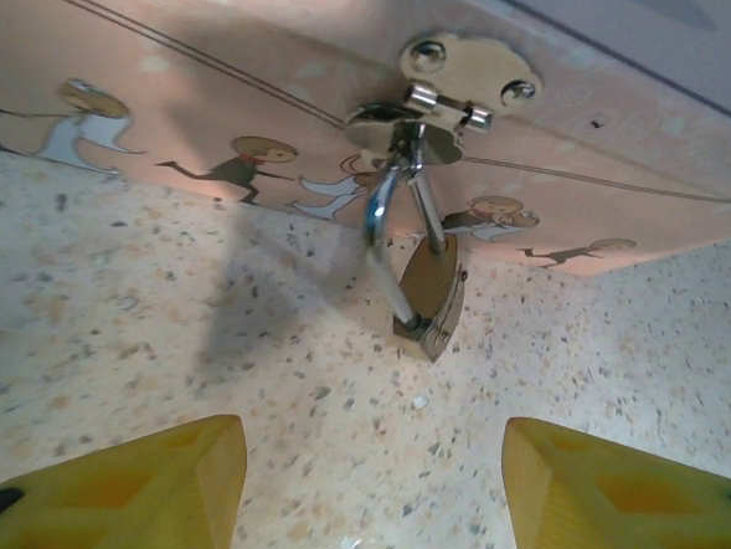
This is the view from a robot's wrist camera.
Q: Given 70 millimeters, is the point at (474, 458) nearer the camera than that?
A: no
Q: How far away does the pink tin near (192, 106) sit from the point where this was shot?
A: ~84 millimeters
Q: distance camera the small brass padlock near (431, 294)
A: ~121 millimeters
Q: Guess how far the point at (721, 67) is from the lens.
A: ~80 millimeters
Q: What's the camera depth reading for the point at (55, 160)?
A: ~109 millimeters
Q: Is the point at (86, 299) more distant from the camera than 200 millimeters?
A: no
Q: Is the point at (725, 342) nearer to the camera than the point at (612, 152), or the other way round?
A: the point at (612, 152)
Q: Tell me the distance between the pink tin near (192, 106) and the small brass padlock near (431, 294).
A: ~69 millimeters
